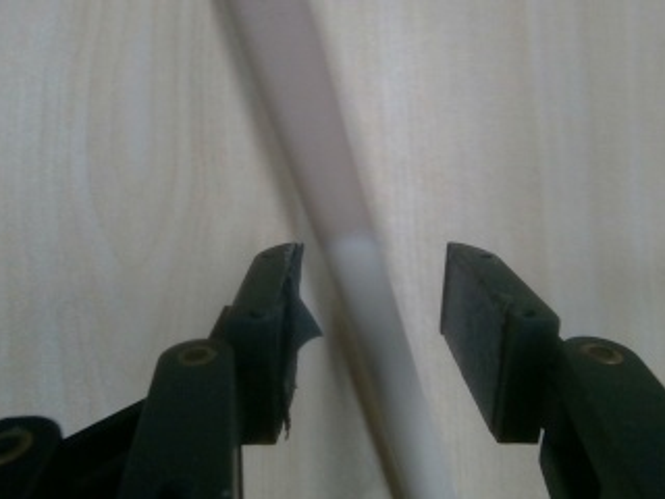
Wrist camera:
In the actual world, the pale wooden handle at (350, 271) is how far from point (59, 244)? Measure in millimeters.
84

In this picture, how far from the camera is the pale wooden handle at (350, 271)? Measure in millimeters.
138

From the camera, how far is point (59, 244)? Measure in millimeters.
127

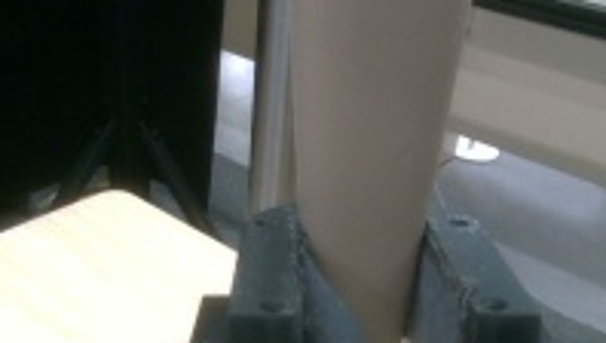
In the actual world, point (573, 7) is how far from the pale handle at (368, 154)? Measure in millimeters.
1036

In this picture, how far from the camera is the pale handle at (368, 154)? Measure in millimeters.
83

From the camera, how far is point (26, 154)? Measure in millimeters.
1388

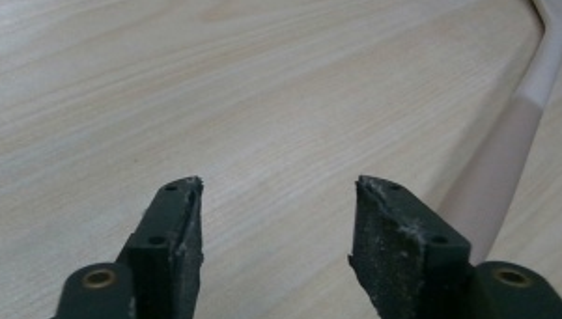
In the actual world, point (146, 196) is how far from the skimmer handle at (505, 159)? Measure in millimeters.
177

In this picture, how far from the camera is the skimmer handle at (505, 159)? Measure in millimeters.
215

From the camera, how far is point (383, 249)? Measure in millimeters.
87

